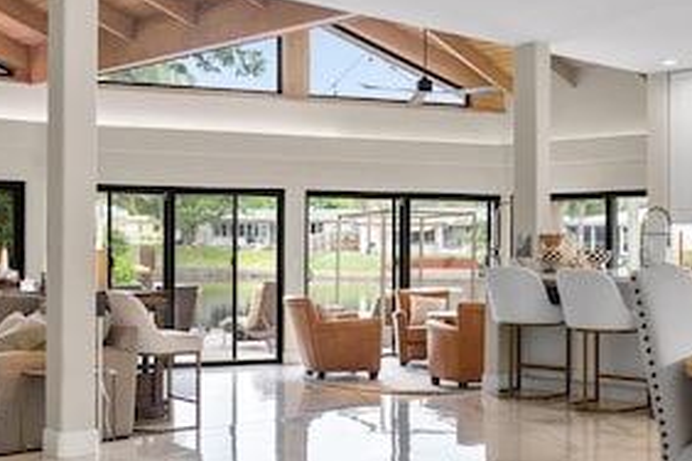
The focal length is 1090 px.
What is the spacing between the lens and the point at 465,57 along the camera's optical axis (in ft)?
41.0

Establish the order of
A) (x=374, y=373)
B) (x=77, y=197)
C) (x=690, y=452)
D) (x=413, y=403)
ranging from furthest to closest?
(x=374, y=373) > (x=413, y=403) > (x=77, y=197) > (x=690, y=452)

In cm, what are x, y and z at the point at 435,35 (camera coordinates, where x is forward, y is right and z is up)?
(1233, 100, 217)

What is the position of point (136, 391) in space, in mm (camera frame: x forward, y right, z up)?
(7202, -1393, -1070)

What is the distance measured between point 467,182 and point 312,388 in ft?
13.4

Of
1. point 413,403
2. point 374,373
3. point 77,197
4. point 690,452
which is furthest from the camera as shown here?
point 374,373

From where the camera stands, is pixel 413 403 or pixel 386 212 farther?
pixel 386 212

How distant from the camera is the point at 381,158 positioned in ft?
40.4

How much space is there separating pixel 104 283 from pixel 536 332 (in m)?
3.93

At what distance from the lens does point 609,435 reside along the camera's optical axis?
6.66 m

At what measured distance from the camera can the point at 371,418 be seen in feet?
24.4

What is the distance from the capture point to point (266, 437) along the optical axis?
6.60 m

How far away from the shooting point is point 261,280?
39.1 ft

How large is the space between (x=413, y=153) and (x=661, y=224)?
313 cm

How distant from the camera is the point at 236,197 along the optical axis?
38.8ft

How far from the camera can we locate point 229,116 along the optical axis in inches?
467

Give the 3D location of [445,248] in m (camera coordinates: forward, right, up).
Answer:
(12.81, 1.17, -0.22)

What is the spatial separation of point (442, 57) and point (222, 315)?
3.87 m

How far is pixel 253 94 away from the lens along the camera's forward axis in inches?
472

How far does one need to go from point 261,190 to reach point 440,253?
234cm

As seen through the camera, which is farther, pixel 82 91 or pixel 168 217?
pixel 168 217

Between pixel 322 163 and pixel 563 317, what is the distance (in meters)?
4.64

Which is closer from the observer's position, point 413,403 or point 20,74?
point 413,403
